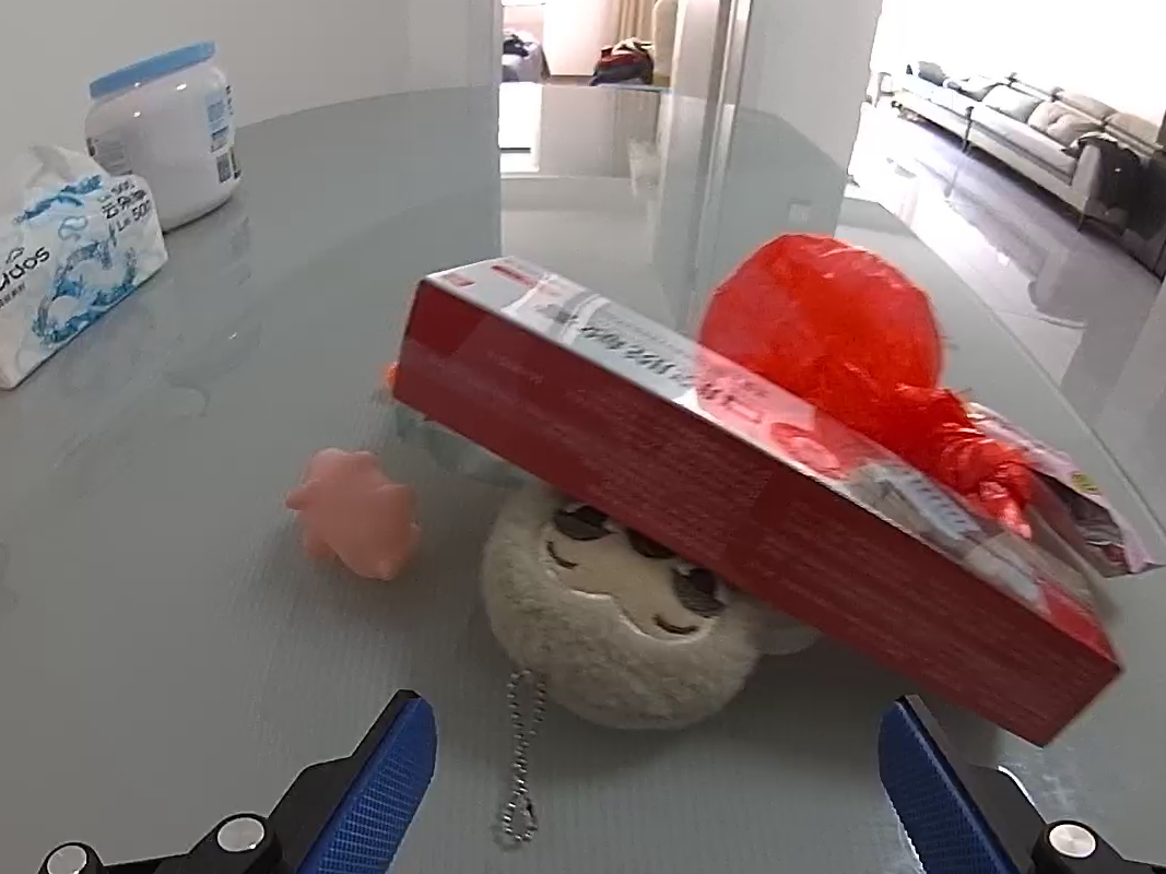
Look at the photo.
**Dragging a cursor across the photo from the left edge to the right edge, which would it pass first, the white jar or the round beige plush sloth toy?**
the white jar

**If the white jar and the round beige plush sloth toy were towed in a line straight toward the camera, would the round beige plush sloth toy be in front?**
yes

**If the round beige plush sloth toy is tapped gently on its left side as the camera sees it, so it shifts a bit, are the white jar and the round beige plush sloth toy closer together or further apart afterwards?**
further apart

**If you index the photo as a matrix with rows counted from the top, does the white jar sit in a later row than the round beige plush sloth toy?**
no

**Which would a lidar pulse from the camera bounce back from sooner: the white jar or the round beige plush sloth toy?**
the round beige plush sloth toy

